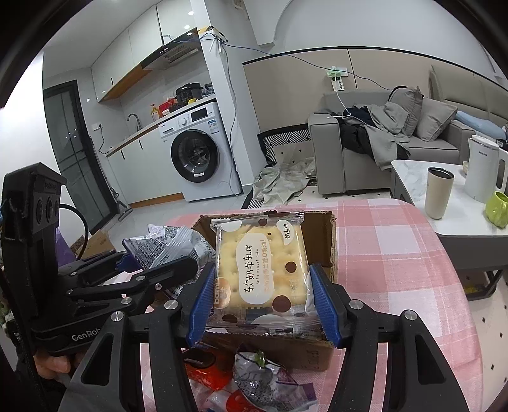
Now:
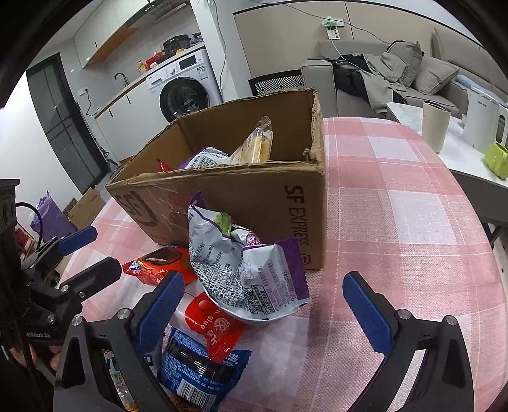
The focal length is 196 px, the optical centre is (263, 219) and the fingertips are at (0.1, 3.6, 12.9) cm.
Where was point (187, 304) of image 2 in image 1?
[227, 398]
